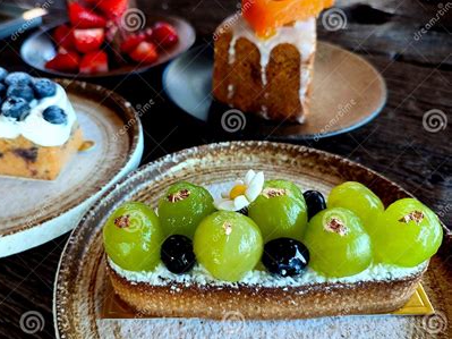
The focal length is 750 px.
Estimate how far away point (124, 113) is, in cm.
49.7
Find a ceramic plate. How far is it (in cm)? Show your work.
Location: (329, 96)
Endpoints: (168, 94), (385, 99)
Span in the image = sqrt((385 - 168)^2 + (99 - 94)^2) = 217 px
Physical span ≈ 14.8 cm
Depth = focal length * physical span / span in the image = 750 * 14.8 / 217 = 51.2 cm
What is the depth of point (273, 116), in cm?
51.8
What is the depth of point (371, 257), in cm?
34.5
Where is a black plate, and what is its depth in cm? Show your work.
Location: (48, 49)
Endpoints: (23, 58), (193, 42)
Span in the image = sqrt((193 - 23)^2 + (58 - 42)^2) = 171 px
Physical span ≈ 13.5 cm
Depth = focal length * physical span / span in the image = 750 * 13.5 / 171 = 59.2 cm
